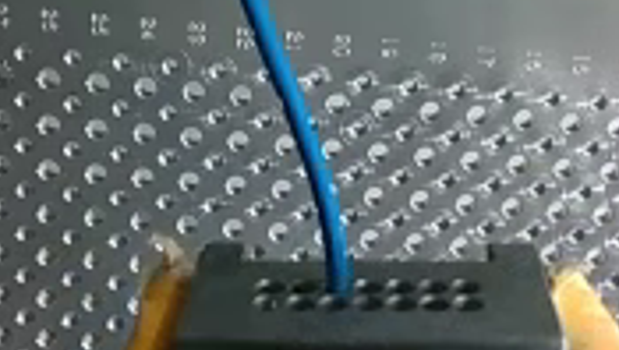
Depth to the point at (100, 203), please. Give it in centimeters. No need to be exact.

46 cm

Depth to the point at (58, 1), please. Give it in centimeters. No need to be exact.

44 cm

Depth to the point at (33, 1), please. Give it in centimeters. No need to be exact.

44 cm

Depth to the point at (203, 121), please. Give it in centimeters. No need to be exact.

45 cm

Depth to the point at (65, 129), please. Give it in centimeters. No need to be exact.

45 cm

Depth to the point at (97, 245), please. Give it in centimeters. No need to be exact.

47 cm

